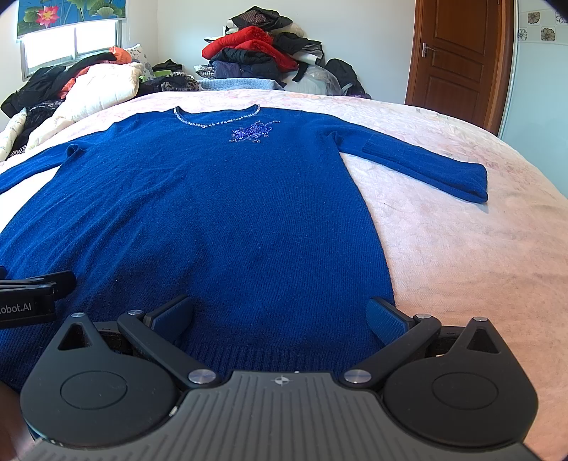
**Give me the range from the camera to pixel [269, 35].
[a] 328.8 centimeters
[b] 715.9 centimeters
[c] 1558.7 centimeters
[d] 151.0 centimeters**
[d]

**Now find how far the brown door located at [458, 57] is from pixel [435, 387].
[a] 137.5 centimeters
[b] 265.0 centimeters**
[b]

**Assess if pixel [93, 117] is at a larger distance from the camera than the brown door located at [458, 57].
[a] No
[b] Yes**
[a]

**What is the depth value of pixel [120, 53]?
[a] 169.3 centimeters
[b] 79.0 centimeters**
[b]

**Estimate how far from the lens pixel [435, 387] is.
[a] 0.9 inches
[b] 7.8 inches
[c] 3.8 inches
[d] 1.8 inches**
[d]

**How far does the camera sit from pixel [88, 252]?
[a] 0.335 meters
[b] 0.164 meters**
[b]

